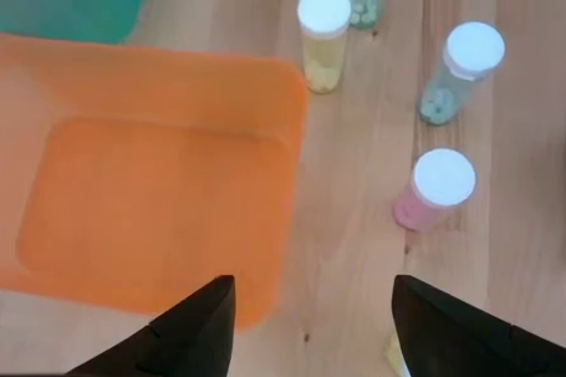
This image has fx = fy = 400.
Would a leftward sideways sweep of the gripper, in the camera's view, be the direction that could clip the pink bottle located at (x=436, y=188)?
No.

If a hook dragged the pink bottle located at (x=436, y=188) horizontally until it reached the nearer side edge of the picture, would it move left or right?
Right.

